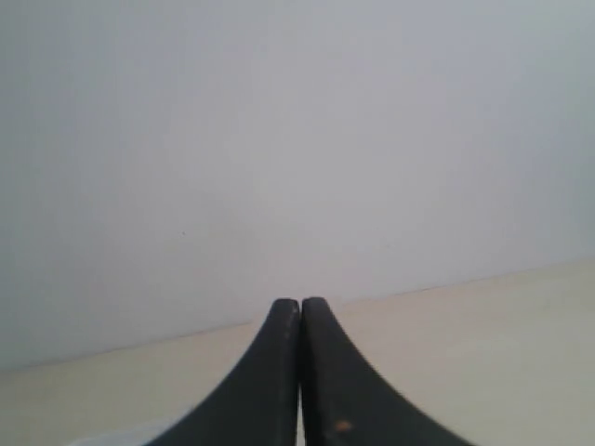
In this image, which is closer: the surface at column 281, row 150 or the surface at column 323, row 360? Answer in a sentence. The surface at column 323, row 360 is in front.
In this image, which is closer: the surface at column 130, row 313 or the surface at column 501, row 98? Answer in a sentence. The surface at column 501, row 98 is in front.
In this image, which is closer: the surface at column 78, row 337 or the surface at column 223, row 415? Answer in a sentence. The surface at column 223, row 415 is in front.
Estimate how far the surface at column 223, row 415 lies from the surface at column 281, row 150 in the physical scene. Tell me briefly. About 23.2in, straight-line.
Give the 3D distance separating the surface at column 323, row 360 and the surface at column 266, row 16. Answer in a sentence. I'd say 22.7in.
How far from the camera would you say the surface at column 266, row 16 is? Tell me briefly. Depth: 23.3in.
